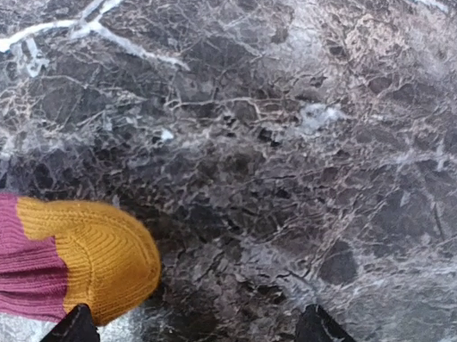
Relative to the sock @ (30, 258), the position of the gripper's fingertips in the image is lower.
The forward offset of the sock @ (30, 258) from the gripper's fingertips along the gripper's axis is 2.2 centimetres.
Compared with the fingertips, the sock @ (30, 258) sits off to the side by 6.2 centimetres left.
